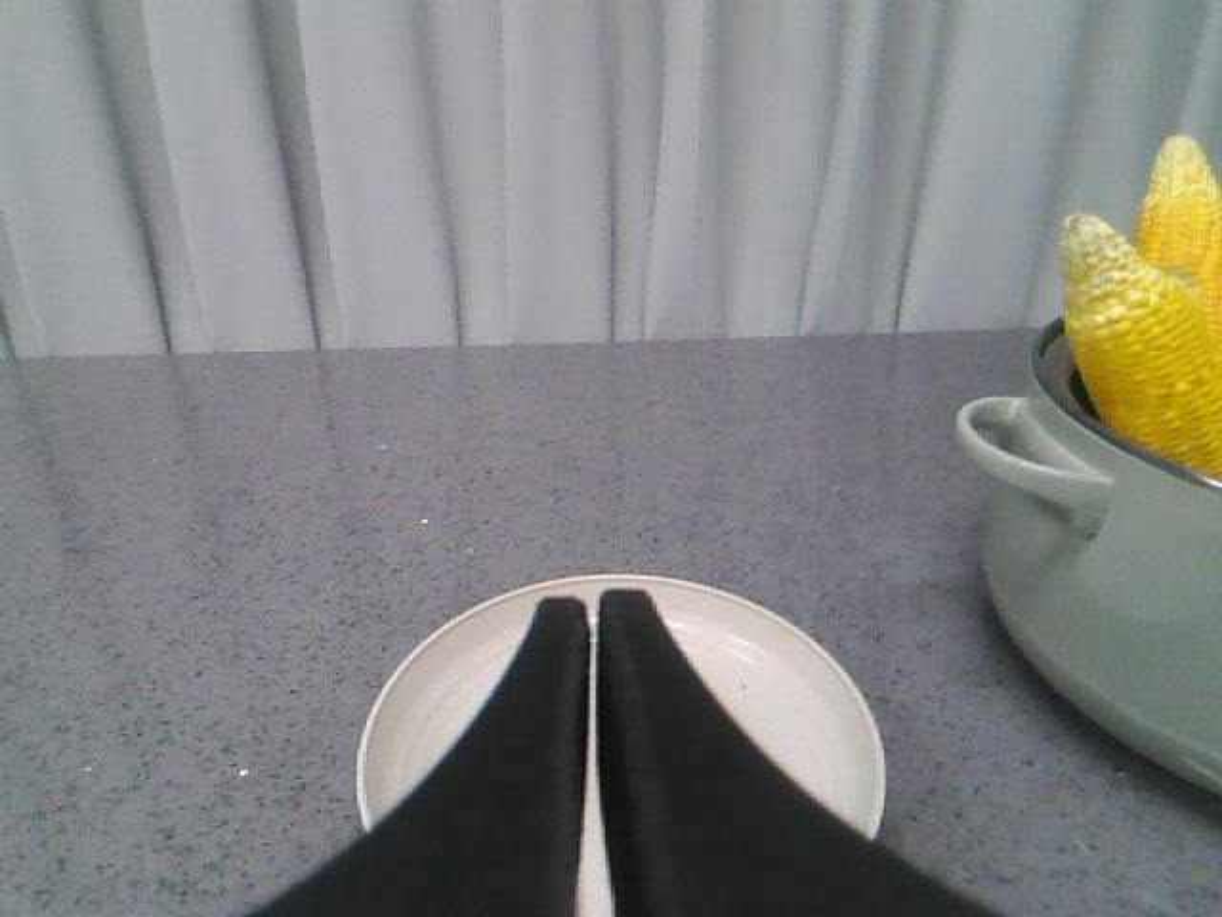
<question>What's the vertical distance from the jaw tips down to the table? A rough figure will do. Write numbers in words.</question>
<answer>twenty-one centimetres</answer>
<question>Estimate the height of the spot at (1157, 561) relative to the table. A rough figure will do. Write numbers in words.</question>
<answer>ten centimetres</answer>
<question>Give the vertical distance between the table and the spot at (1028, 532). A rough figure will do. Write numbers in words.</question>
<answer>eight centimetres</answer>
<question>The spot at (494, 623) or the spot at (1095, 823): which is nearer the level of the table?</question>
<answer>the spot at (1095, 823)</answer>
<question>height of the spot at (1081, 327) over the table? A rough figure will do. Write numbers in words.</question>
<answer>seventeen centimetres</answer>
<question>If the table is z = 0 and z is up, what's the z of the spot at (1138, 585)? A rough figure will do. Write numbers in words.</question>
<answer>nine centimetres</answer>
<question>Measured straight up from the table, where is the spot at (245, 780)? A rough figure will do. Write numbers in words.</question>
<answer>zero centimetres</answer>
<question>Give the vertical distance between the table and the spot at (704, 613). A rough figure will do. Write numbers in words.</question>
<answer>two centimetres</answer>
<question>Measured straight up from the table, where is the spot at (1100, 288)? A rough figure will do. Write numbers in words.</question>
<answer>eighteen centimetres</answer>
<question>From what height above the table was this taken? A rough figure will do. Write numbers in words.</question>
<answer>twenty-nine centimetres</answer>
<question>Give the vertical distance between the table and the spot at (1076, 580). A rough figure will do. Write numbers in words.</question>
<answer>seven centimetres</answer>
